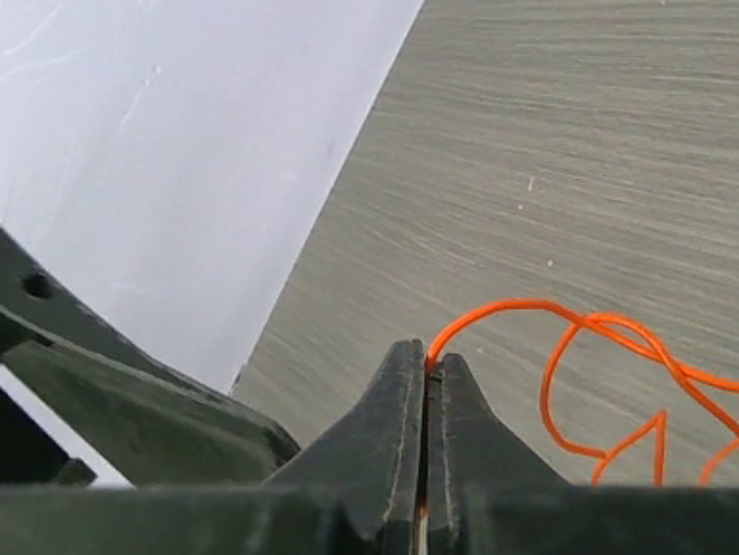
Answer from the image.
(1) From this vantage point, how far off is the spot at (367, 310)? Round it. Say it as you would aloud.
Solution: Twenty-three inches.
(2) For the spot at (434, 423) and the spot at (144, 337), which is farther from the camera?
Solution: The spot at (144, 337).
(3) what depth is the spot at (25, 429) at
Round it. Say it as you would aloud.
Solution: Nine inches.
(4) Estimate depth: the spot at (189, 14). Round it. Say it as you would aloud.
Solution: Twenty-six inches.
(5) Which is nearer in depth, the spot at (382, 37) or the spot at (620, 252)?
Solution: The spot at (620, 252).
